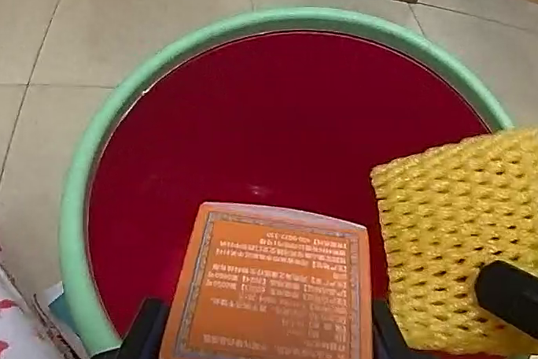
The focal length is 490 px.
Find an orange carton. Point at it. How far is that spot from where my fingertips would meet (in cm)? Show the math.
Where the fingertips would meet: at (272, 313), depth ≈ 13.1 cm
Orange carton: at (265, 356), depth ≈ 9.6 cm
Forward = object depth - fingertip depth = 9.6 - 13.1 = -3.5 cm
Right of the fingertips ≈ -0.1 cm
Down from the fingertips ≈ 0.0 cm
Straight-line distance = √(forward² + right² + down²) = √((-3.5)² + (-0.1)² + 0.0²) = 3.5 cm
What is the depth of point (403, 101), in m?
0.29
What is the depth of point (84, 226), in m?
0.19
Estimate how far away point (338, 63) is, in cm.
28.7
